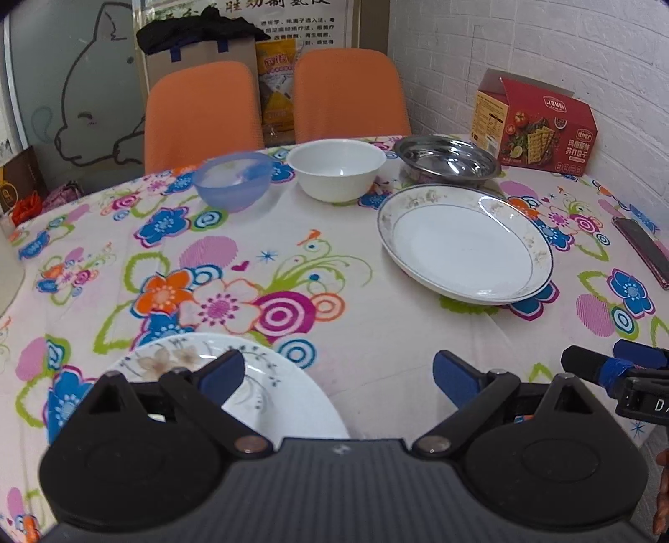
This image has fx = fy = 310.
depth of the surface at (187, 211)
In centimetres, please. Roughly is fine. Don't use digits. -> Thirty-four centimetres.
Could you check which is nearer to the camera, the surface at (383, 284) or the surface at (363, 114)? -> The surface at (383, 284).
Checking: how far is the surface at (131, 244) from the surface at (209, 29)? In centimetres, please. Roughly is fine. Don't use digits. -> Ninety-seven centimetres.
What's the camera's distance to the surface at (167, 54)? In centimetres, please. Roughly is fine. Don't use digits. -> Seventy-six centimetres.
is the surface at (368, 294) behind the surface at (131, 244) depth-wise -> No.
